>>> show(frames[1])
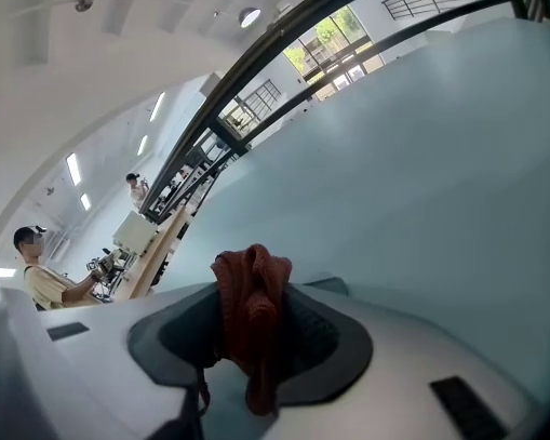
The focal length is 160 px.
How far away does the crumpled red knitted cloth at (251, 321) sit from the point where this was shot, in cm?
8.3 cm
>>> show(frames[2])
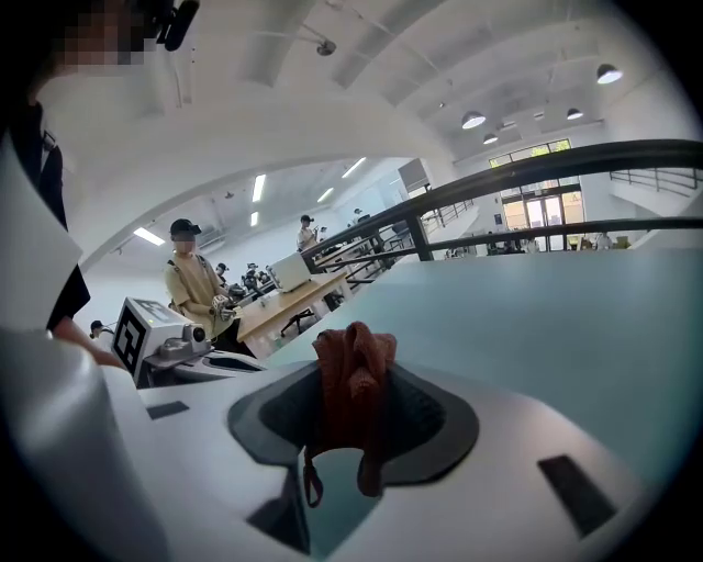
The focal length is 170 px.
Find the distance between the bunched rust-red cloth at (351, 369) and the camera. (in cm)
8.7 cm
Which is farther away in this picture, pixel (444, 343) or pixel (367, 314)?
pixel (367, 314)
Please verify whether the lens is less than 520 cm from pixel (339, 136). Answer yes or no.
yes
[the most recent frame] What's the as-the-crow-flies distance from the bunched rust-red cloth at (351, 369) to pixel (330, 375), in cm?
1.3 cm
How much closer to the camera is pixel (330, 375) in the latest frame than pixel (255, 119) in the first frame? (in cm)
410.5 cm
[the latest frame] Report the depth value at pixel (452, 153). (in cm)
496.6 cm
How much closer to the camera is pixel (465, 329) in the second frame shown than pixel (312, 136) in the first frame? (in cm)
4.8 cm
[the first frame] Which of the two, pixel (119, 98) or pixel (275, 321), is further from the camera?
pixel (119, 98)
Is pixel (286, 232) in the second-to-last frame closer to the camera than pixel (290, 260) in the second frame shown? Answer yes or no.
yes
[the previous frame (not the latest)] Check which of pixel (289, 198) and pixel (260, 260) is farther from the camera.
pixel (289, 198)
